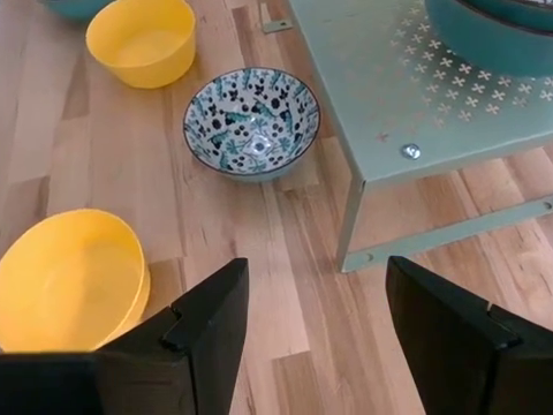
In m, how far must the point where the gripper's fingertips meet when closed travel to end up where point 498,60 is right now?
0.141

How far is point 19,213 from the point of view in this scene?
14.54 inches

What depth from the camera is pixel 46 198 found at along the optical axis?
1.230 feet

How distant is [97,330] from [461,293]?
30.8cm

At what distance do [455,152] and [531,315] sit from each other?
0.190 m

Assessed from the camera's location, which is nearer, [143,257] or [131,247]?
[143,257]

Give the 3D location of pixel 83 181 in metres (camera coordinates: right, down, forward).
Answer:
(-0.195, -0.026, 0.381)

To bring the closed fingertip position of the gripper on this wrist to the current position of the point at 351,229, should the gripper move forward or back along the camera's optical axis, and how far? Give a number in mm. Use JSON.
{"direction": "forward", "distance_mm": 139}

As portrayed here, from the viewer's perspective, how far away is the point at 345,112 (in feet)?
0.673

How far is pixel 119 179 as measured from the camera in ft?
1.244

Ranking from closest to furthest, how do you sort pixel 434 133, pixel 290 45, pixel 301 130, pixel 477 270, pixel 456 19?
pixel 456 19 → pixel 434 133 → pixel 477 270 → pixel 301 130 → pixel 290 45

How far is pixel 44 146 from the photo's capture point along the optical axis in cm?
40.4

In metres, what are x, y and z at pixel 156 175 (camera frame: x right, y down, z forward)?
(-0.120, -0.032, 0.377)

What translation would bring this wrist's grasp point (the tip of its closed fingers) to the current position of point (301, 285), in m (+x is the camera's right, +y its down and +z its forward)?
(0.008, 0.047, 0.208)

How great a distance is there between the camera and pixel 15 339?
279mm

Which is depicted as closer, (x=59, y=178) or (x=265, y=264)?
(x=265, y=264)

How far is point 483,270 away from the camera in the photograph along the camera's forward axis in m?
0.310

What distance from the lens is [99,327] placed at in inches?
12.21

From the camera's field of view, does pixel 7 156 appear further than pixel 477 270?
Yes

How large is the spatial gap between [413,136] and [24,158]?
396mm

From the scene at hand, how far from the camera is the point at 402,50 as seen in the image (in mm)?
222

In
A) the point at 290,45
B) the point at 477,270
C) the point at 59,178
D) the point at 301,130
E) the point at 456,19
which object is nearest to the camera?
the point at 456,19

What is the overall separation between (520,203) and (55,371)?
0.386 metres

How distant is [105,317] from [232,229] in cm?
12.8

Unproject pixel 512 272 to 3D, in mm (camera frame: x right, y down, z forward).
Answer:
(199, 55, 307)

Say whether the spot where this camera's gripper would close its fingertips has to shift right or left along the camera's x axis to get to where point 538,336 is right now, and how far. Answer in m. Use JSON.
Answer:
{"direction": "right", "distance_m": 0.030}

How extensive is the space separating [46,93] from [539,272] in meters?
0.542
